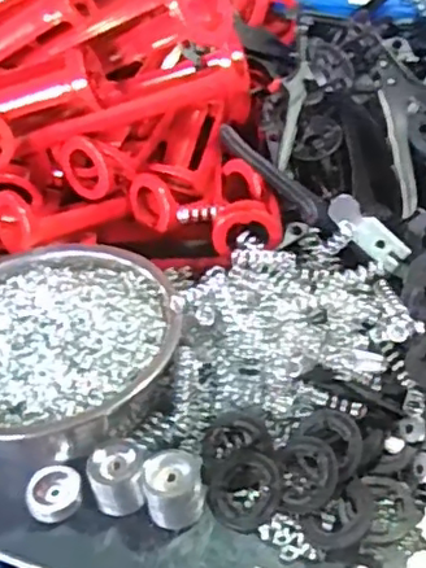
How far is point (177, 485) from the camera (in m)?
0.44
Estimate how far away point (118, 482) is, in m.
0.45
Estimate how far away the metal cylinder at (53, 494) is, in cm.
47.7
